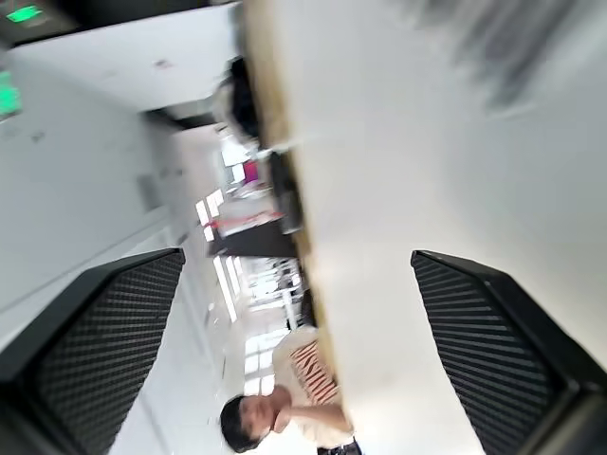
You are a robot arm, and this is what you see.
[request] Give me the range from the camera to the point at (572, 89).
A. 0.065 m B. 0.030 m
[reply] A
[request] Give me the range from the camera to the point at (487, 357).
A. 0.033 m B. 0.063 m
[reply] B
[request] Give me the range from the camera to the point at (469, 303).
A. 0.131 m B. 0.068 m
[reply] B
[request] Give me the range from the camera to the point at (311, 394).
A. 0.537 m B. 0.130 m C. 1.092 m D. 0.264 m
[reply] C
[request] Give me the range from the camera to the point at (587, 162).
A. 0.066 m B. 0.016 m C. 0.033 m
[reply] A
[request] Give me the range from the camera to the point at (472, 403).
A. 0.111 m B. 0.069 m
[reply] B
